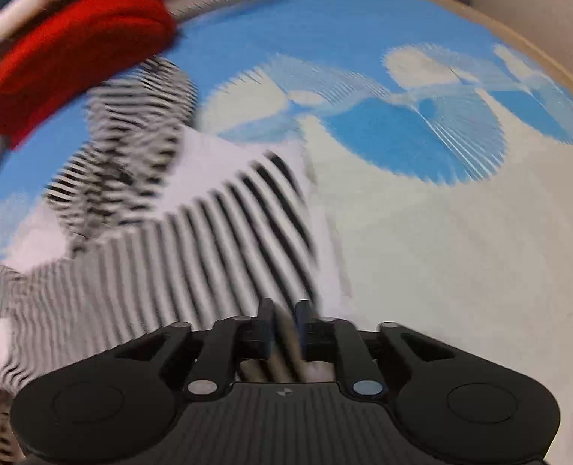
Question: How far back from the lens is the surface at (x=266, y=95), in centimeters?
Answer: 35.1 cm

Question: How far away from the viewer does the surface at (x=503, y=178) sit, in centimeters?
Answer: 23.6 cm

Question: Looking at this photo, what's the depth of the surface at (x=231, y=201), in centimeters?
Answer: 25.4 cm

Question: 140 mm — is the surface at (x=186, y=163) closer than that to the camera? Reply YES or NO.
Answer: NO

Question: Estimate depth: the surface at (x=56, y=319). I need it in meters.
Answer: 0.214 m

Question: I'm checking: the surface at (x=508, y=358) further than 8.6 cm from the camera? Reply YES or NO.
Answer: YES

